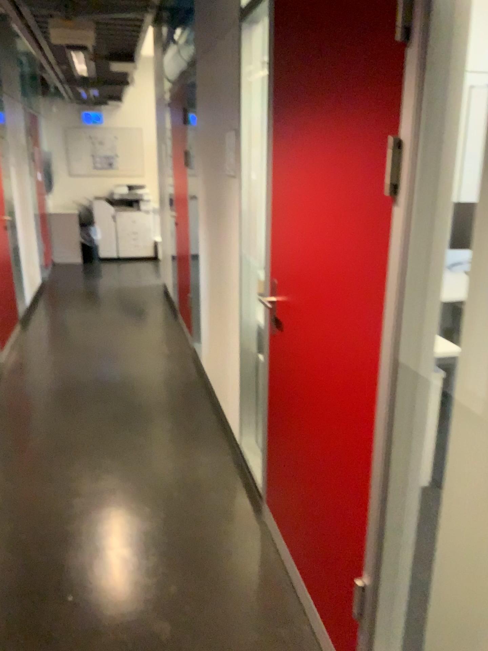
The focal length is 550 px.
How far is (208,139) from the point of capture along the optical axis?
3.16 meters

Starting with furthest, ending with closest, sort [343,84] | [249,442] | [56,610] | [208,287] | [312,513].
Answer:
[208,287] > [249,442] > [56,610] > [312,513] > [343,84]

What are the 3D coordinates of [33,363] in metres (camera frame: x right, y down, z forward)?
(-1.71, 0.37, 4.45)

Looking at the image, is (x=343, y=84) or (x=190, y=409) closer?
(x=343, y=84)

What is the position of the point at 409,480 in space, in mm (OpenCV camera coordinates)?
(399, 390, 1312)

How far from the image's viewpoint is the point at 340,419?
1.61 meters

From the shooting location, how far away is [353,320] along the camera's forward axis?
1.48 m

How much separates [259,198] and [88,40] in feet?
5.08

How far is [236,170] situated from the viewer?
9.20ft

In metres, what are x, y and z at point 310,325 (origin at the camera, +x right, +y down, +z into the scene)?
(0.22, 0.02, 1.81)

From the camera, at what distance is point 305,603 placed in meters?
2.02

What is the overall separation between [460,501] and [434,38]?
96 cm

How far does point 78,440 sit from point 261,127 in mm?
2050

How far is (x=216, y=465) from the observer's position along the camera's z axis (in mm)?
2965

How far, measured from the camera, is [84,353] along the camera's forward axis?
4.70 metres

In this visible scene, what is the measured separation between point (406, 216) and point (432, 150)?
14 cm

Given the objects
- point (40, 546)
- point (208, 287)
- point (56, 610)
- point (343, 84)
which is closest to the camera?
point (343, 84)

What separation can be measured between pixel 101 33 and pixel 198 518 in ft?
8.85

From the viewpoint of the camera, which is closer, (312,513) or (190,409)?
(312,513)

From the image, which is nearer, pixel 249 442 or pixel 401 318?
pixel 401 318

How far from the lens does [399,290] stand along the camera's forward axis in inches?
47.6

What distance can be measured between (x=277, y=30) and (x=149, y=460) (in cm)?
219

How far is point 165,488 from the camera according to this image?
275 centimetres
